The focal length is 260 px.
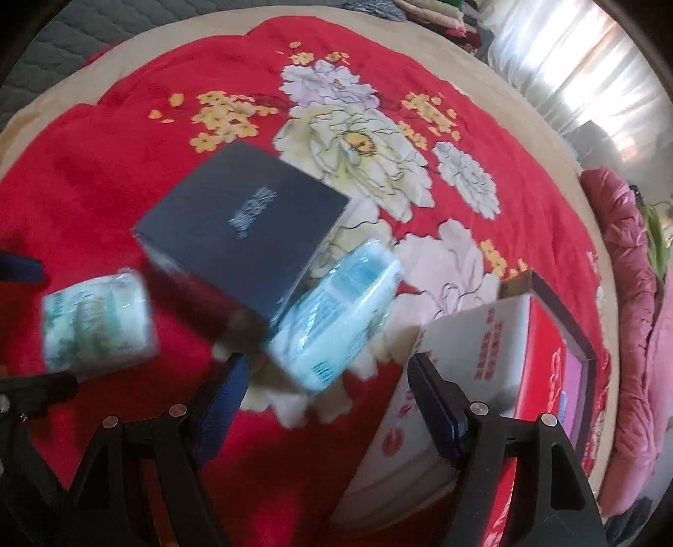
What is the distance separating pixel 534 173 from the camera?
0.34 m

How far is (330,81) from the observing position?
263mm

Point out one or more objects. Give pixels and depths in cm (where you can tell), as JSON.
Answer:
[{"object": "dark blue box", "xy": [243, 228], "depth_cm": 9.8}, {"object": "green tissue pack", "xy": [96, 320]}, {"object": "blue tissue pack", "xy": [336, 320], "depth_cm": 10.9}, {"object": "white carton", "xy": [475, 354], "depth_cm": 10.5}]

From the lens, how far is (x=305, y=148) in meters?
0.19

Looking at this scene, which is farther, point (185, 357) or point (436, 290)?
point (436, 290)

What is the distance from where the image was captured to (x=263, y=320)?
90 millimetres

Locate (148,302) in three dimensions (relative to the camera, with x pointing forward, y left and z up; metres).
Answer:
(0.121, 0.104, -0.008)

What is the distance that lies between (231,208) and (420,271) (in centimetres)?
13.7

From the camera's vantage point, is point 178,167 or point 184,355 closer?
point 184,355

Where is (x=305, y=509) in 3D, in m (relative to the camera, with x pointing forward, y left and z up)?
(0.110, 0.015, -0.130)

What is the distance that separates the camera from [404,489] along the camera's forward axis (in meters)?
0.09

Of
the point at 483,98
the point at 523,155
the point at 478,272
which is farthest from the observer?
the point at 483,98

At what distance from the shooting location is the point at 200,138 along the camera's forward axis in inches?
6.68

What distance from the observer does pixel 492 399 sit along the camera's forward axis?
82 millimetres

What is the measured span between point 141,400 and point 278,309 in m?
0.10

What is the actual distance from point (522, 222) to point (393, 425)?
312mm

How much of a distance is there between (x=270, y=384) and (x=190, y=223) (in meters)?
0.10

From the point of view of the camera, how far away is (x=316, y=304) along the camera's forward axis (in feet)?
0.36
